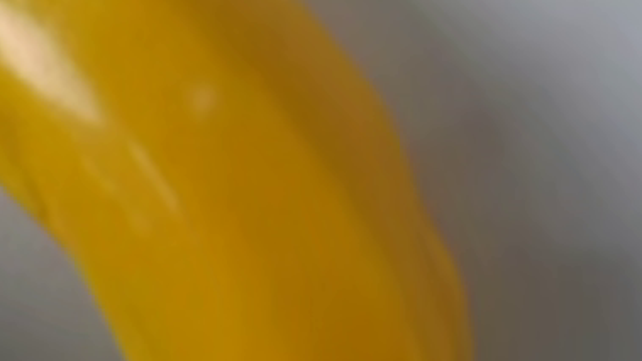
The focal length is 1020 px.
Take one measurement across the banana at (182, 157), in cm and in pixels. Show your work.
True size ≈ 3.1 cm
Opposite edges: (66, 250), (329, 41)
Apparent size = √((329 − 66)² + (250 − 41)²) = 336 px
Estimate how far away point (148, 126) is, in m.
0.083
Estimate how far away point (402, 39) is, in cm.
11.7
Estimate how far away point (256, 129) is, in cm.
8.4
